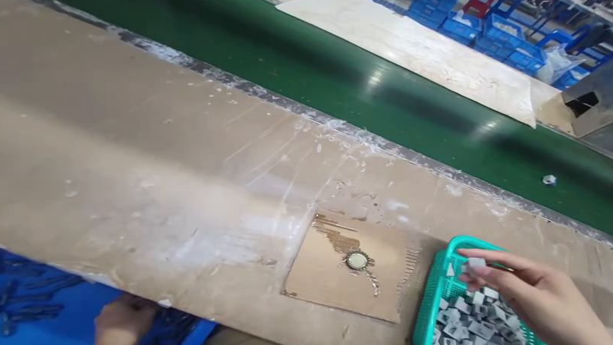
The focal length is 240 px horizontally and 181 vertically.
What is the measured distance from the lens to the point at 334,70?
0.580m

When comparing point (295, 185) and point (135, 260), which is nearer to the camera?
point (135, 260)

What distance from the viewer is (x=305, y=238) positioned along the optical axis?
30.8 centimetres

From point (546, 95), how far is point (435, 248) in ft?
3.396

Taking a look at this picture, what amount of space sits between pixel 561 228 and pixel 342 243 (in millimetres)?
462

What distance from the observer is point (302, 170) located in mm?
383

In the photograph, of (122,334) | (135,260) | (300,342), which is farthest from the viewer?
(122,334)

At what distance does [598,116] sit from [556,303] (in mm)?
900

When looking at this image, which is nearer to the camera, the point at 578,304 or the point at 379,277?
the point at 578,304

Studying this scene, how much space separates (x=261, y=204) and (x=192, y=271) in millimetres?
128

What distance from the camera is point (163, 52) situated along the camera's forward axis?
1.606 ft

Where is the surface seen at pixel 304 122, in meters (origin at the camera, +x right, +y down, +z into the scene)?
(-0.001, -0.116, 0.452)

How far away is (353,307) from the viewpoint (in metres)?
0.255

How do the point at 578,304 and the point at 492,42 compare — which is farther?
the point at 492,42

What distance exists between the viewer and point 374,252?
30.3 cm

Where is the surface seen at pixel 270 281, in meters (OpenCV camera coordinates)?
(-0.042, 0.169, 0.269)

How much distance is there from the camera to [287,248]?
0.298 metres

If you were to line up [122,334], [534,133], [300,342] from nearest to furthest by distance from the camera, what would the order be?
[300,342] < [122,334] < [534,133]

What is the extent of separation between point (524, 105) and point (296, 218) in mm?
862

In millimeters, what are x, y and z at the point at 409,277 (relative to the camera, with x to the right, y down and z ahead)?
(136, 185, 285)

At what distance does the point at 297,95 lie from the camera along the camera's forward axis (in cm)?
49.4

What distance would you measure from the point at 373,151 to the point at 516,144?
425 mm

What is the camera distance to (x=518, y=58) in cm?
250.3
